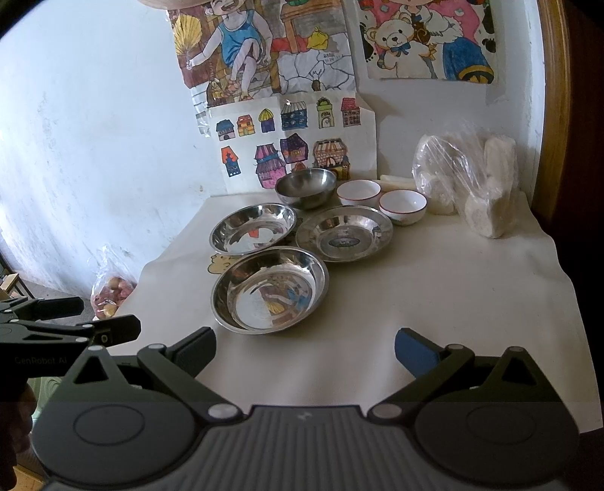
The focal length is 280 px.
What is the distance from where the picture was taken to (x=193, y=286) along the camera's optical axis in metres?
0.46

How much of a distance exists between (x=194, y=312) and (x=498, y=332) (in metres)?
0.43

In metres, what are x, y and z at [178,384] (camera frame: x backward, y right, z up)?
(-0.064, -0.033, -0.032)

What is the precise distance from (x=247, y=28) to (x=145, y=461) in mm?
649

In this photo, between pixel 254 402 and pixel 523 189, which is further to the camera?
pixel 523 189

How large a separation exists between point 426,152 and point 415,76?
0.16m

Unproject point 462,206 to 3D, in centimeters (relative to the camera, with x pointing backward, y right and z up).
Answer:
(-43.2, 27.5, 9.6)

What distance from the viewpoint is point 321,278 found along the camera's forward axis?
38.3cm

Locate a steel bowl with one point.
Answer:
(306, 187)

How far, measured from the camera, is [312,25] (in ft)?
1.31

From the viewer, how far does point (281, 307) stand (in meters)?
0.38

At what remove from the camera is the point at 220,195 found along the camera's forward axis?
726 millimetres

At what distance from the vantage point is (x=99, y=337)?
139 millimetres

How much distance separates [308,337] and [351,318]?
5.9 centimetres

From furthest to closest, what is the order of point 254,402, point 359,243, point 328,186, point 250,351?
point 328,186
point 359,243
point 250,351
point 254,402

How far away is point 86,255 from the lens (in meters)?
1.17

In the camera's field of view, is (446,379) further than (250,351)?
No

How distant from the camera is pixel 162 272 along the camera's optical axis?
19.99 inches
